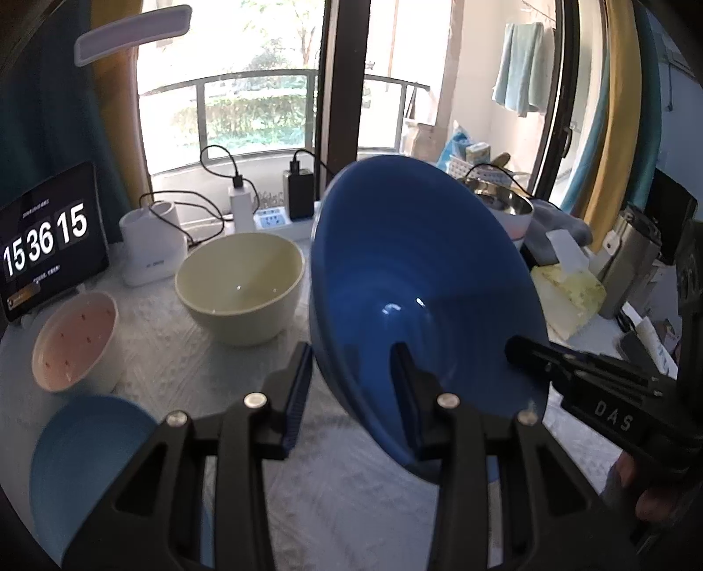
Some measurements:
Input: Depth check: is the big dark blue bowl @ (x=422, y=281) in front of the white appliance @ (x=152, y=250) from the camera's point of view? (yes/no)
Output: Yes
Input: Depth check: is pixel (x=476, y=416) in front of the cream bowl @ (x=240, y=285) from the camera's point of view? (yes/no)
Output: Yes
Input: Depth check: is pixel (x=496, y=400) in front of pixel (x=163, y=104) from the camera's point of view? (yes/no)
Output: Yes
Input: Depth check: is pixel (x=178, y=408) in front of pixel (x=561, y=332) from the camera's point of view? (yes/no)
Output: Yes
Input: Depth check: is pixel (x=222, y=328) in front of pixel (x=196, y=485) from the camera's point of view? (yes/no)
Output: No
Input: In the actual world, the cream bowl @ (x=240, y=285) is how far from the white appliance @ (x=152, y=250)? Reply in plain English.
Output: I get 16.0 centimetres.
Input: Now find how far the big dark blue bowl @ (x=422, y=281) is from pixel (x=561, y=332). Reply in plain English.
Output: Best guess: 22.5 centimetres.
